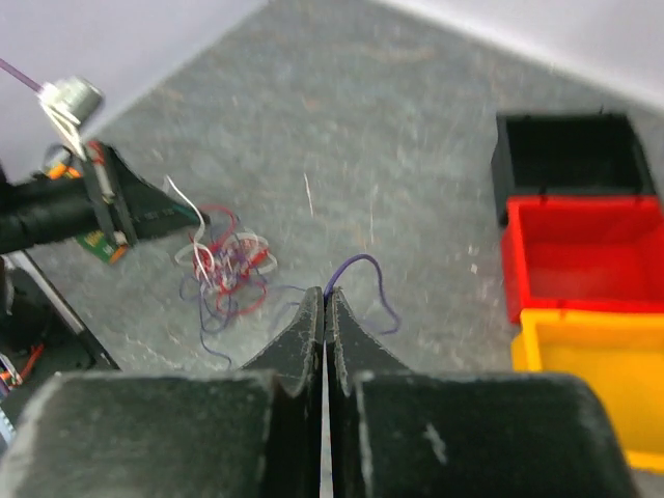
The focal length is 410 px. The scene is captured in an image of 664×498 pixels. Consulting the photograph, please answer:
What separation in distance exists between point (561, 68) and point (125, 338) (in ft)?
2.322

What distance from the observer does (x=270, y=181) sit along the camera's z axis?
56.4cm

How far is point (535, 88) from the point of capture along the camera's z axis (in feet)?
1.915

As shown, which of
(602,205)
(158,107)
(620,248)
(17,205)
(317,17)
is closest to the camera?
(17,205)

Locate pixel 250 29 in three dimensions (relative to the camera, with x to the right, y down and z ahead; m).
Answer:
(-0.146, -0.403, 0.737)

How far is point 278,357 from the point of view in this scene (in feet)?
0.283

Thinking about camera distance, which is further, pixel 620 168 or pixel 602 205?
pixel 620 168

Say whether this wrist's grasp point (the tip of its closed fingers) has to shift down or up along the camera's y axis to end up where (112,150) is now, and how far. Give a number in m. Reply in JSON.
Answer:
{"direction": "up", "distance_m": 0.109}

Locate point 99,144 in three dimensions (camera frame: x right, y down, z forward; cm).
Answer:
(-20.8, -9.4, 36.1)

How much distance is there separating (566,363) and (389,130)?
37.0cm

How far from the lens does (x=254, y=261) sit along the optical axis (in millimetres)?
507

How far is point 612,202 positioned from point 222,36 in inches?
26.73

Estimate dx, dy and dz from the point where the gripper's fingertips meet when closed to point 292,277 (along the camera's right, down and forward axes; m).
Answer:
(-0.044, 0.015, 0.341)

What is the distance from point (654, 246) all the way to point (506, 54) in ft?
1.210

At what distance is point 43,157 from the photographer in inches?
26.85

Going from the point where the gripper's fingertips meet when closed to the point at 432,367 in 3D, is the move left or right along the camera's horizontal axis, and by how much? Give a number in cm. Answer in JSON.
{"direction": "right", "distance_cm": 10.8}

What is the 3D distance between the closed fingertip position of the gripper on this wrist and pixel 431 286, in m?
0.337

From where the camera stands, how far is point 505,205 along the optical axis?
17.48 inches

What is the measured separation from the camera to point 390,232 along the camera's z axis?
1.648 feet

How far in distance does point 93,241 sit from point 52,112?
0.625ft

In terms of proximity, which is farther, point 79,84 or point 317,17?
point 317,17

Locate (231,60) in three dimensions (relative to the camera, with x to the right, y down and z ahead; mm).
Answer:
(-171, -328, 700)

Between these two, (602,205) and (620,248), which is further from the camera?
(620,248)

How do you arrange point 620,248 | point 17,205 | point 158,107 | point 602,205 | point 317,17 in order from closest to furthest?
1. point 17,205
2. point 602,205
3. point 620,248
4. point 158,107
5. point 317,17

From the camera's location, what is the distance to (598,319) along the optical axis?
1.152 ft

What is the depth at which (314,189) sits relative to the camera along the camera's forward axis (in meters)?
0.548

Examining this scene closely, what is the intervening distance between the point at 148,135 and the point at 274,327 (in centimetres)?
39.1
